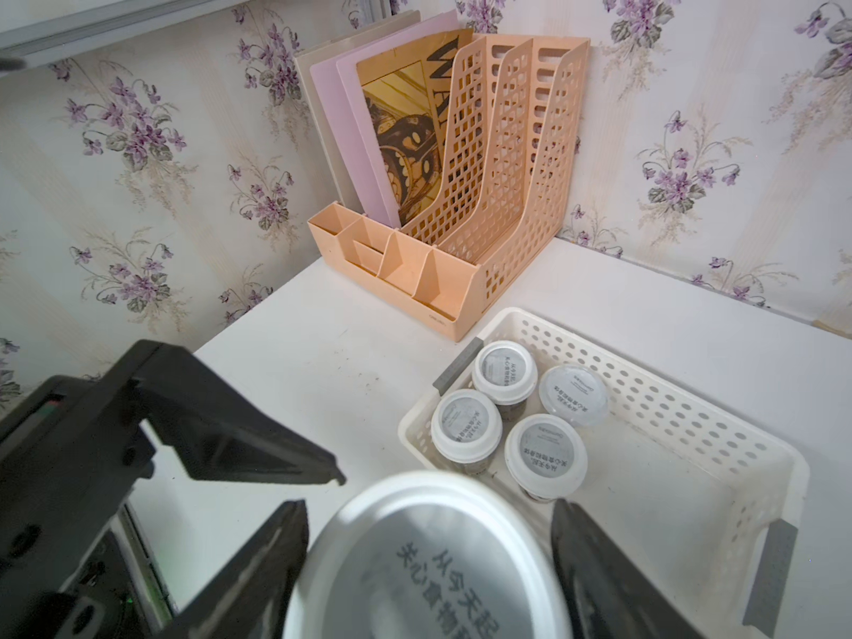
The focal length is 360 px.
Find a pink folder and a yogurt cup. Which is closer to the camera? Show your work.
Pink folder: at (336, 81), depth ~ 48.4 cm
Yogurt cup: at (464, 420), depth ~ 37.2 cm
Depths: 37.2 < 48.4
Answer: yogurt cup
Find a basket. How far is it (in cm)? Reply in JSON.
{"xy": [691, 491], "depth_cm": 36.1}
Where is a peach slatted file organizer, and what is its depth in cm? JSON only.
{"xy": [439, 267], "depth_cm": 54.1}
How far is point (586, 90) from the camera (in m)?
0.525
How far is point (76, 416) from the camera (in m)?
0.119
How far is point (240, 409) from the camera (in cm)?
14.1
